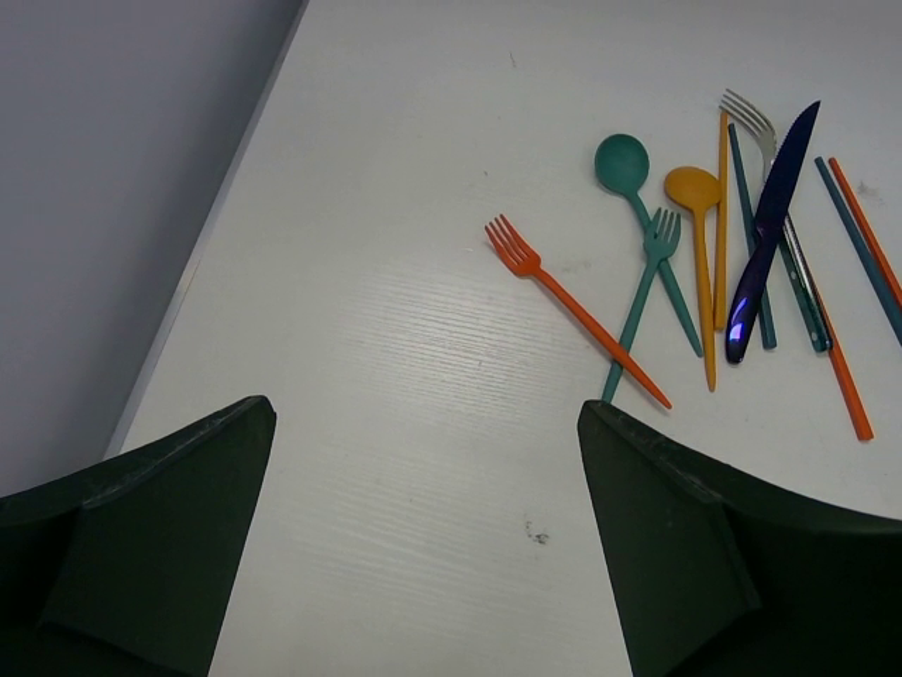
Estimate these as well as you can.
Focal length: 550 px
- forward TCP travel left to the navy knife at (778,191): 10.0 in
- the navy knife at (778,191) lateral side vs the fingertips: right
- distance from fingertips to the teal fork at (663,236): 12.2 in
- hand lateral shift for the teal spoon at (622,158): right: 5.3 in
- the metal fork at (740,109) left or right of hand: right
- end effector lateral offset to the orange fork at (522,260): right: 2.3 in
